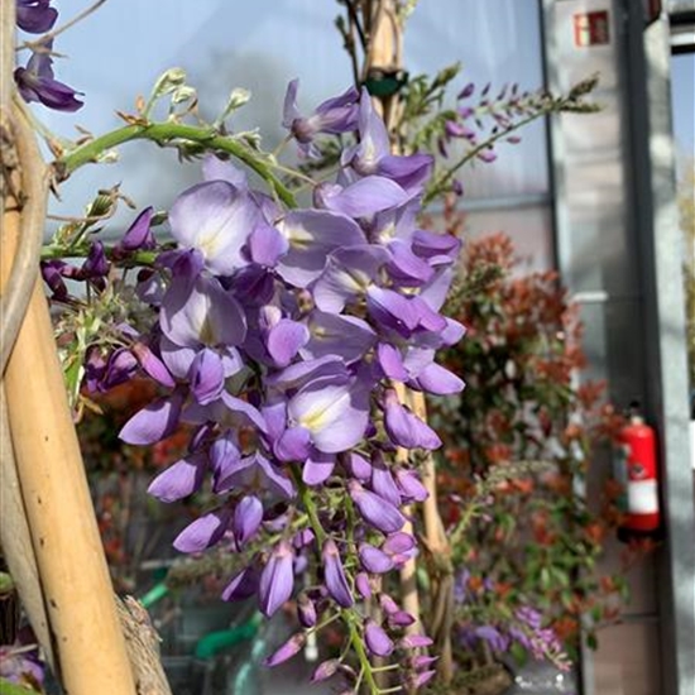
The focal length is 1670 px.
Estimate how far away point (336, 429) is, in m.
0.410
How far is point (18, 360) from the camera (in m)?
0.370
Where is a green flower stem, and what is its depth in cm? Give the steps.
Location: (171, 138)
Endpoints: (60, 158), (272, 166)
Span in the image = sqrt((272 - 60)^2 + (166 - 158)^2) = 212 px
True span ≈ 5.4 cm
Distance = focal length * true span / span in the image = 1670 * 5.4 / 212 = 42.5 cm
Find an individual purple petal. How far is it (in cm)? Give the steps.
Location: (215, 224)
Endpoints: (193, 186), (239, 267)
Span in the image = sqrt((239 - 193)^2 + (267 - 186)^2) = 93 px
True span ≈ 2.2 cm
Distance = focal length * true span / span in the image = 1670 * 2.2 / 93 = 39.5 cm
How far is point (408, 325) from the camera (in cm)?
40.3
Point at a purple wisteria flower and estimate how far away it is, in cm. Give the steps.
Location: (321, 118)
Endpoints: (282, 123), (356, 110)
Span in the image = sqrt((356 - 282)^2 + (123 - 110)^2) = 75 px
True span ≈ 2.1 cm
Distance = focal length * true span / span in the image = 1670 * 2.1 / 75 = 46.8 cm
